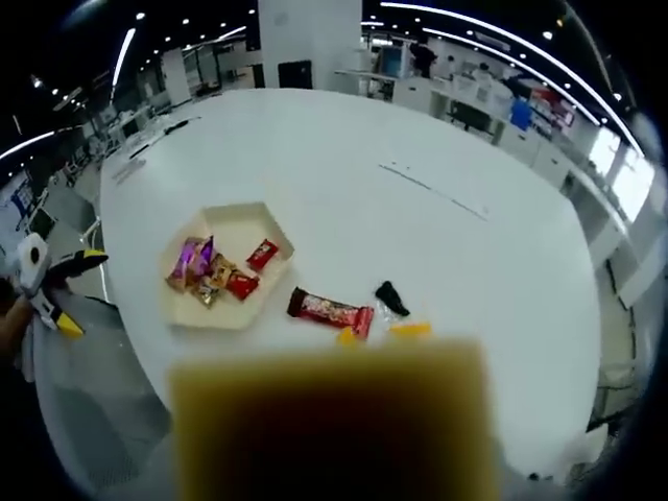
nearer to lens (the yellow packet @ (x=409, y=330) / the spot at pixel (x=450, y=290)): yellow packet @ (x=409, y=330)
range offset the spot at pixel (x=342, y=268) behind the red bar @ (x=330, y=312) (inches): 2
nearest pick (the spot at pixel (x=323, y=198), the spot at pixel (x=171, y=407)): spot at pixel (x=171, y=407)
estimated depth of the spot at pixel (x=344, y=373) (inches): 8
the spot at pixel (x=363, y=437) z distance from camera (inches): 7
